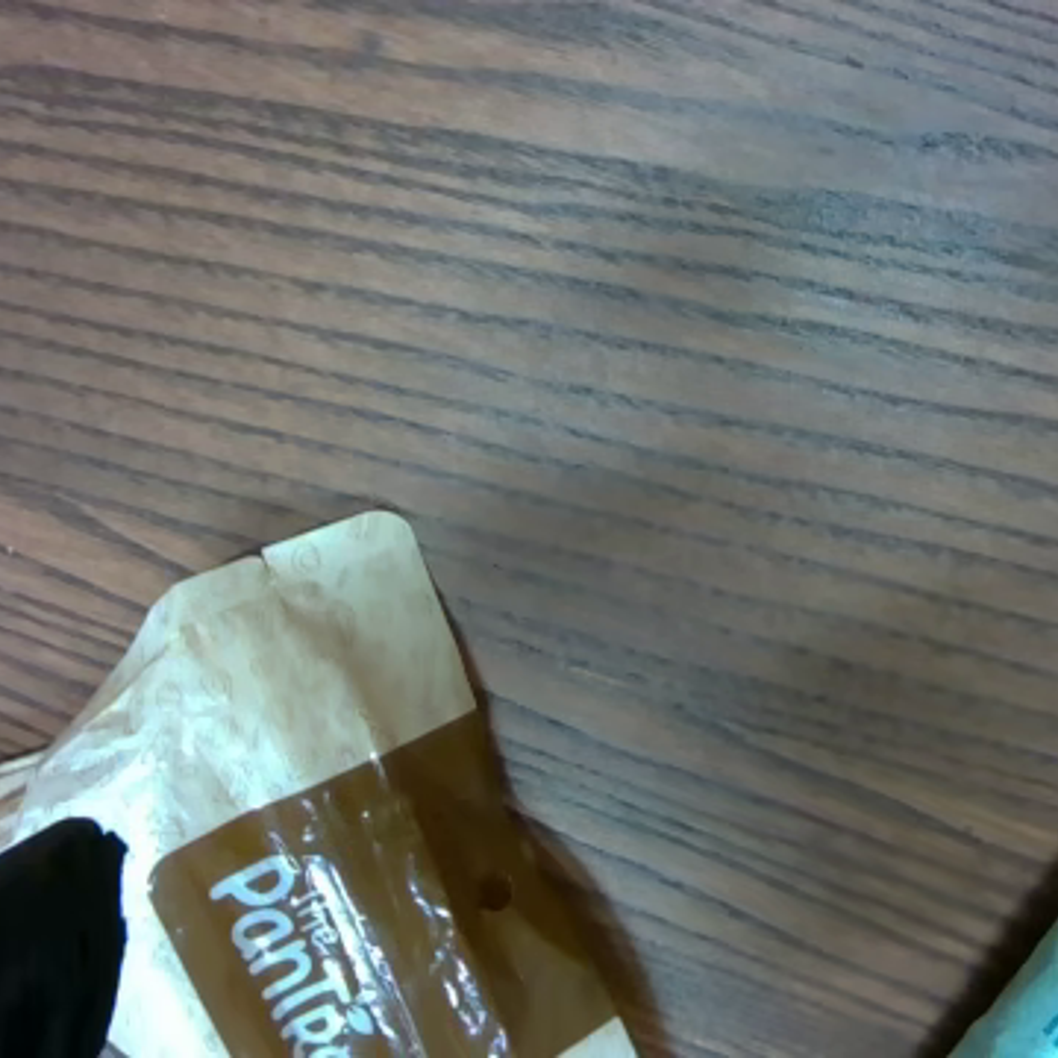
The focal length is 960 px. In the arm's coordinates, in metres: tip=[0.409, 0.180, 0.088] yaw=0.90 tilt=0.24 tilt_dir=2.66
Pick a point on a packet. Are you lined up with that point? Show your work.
Packet: pixel (345, 912)
Where the gripper would land: (650, 613)
Offset right in the picture ≈ -0.053 m
Offset up in the picture ≈ -0.049 m
Picture right, in the arm's axes = (cos(yaw), sin(yaw)) = (cos(0.90), sin(0.90)) = (0.622, 0.783)
Picture up, in the arm's axes = (-sin(yaw), cos(yaw)) = (-0.783, 0.622)
Move = offset right × picture right + offset up × picture up = -0.053 × (0.622, 0.783) + (-0.049) × (-0.783, 0.622) = (0.005, -0.072) m
New position = tip + move = (0.409, 0.180) + (0.005, -0.072) = (0.414, 0.108) m
Length of the move = √(0.005² + (-0.072)²) = 0.072 m
Lined up (within 0.02 m)? 0.072 ≥ 0.02, so no
